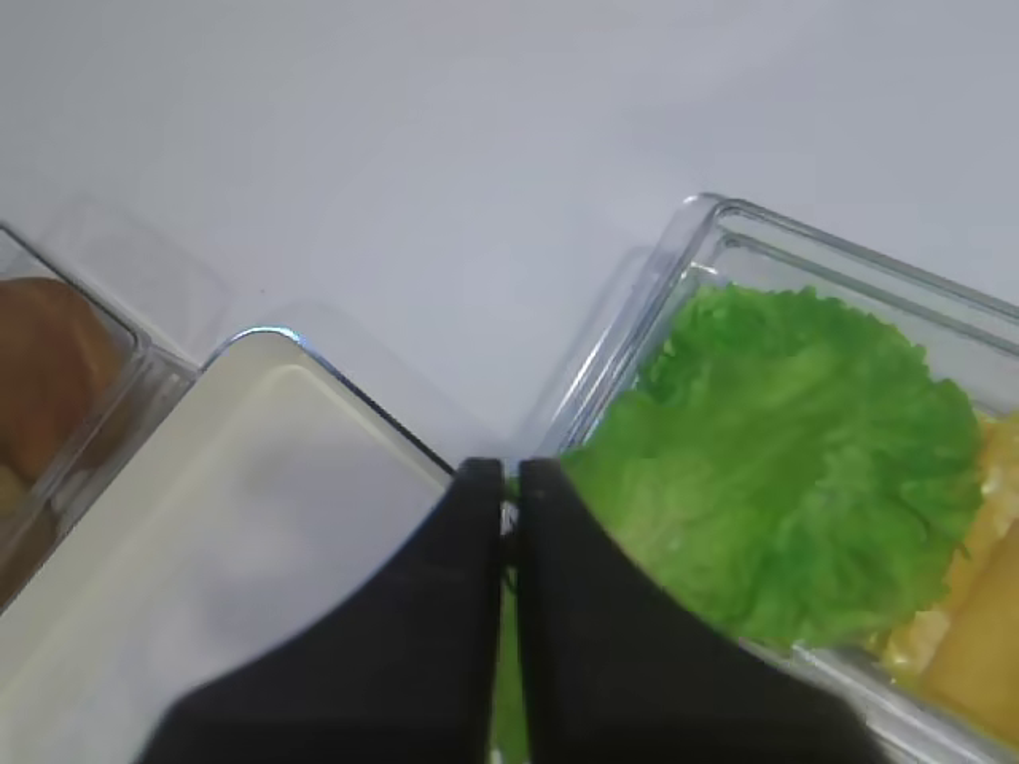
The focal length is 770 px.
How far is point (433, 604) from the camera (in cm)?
7.5
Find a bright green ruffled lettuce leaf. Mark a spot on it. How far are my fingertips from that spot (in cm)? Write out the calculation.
Where the fingertips would meet: at (511, 517), depth ~ 12.2 cm
Bright green ruffled lettuce leaf: at (784, 468), depth ~ 25.7 cm
Ahead = object depth - fingertip depth = 25.7 - 12.2 = 13.5 cm
Right of the fingertips ~ 8.9 cm
Down from the fingertips ~ 1.1 cm
Straight-line distance = sqrt(ahead**2 + right**2 + down**2) = sqrt(13.5**2 + 8.9**2 + 1.1**2) = 16.2 cm
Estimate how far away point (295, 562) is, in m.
0.340
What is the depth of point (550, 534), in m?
0.092
